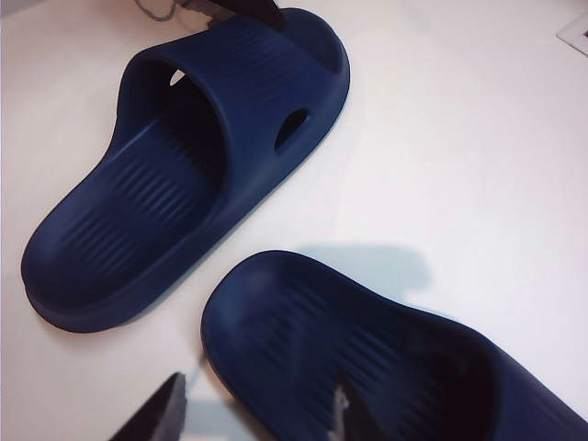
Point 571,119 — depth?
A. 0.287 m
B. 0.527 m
A. 0.287 m
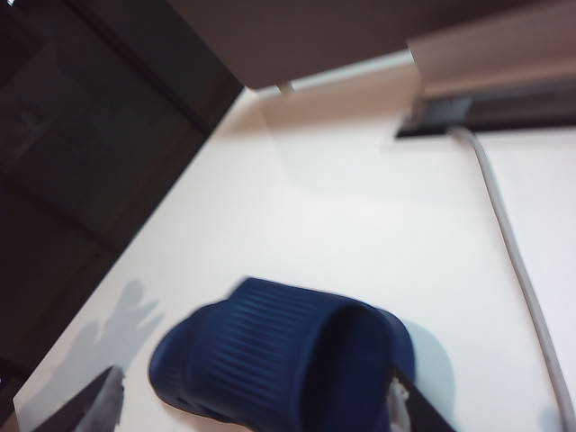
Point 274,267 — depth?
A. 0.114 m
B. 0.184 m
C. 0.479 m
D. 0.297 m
C. 0.479 m
